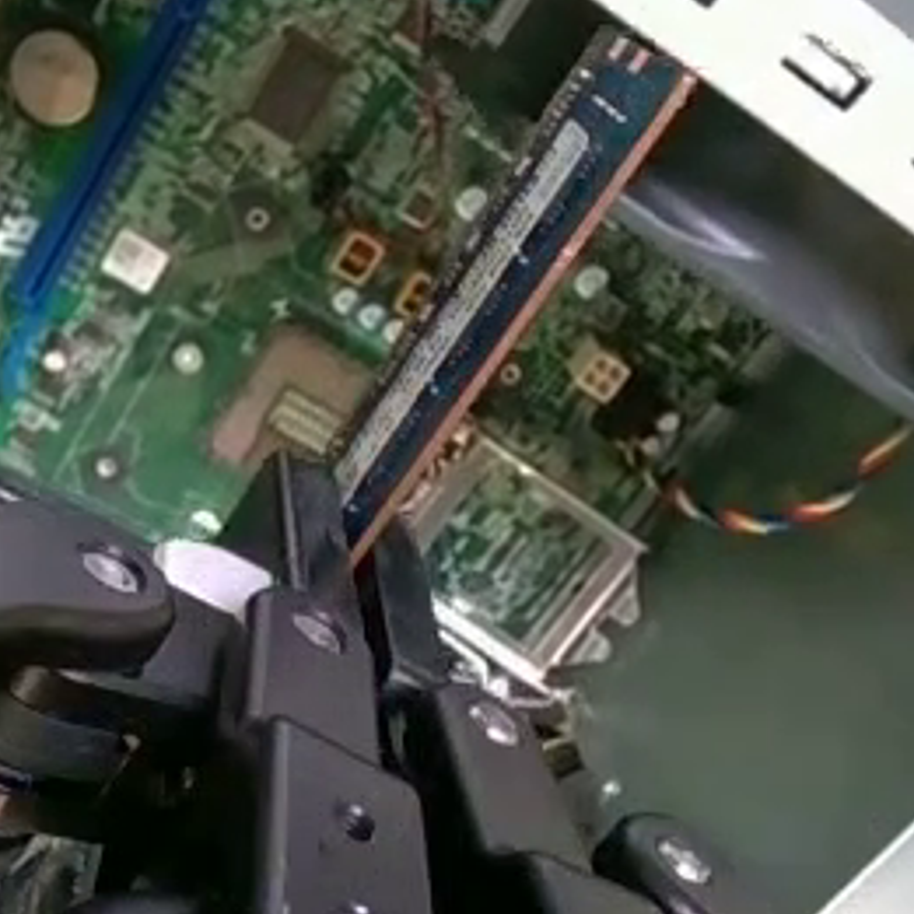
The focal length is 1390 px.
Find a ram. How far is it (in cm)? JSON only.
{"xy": [506, 285], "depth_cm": 13.9}
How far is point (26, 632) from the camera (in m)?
0.100
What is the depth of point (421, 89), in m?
0.317
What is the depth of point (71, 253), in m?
0.330
